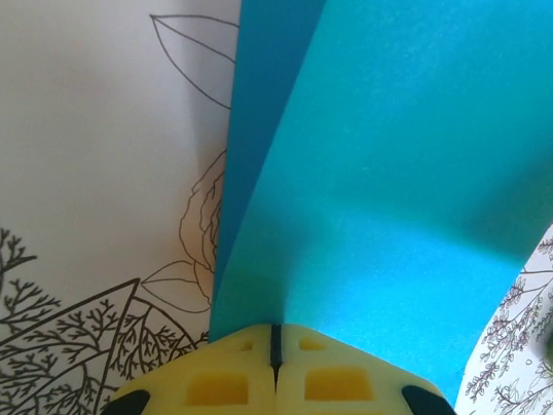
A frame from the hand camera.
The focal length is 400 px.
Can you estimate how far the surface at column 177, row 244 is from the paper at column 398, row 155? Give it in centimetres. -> I'd say 5.8 centimetres.
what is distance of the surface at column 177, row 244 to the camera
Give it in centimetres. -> It's roughly 7.6 centimetres from the lens.
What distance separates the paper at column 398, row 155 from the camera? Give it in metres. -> Maybe 0.100 metres.
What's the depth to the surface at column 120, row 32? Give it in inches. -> Roughly 2.4 inches.
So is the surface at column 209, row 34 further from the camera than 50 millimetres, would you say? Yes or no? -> yes
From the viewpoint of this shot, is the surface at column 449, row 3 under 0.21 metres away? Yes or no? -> yes
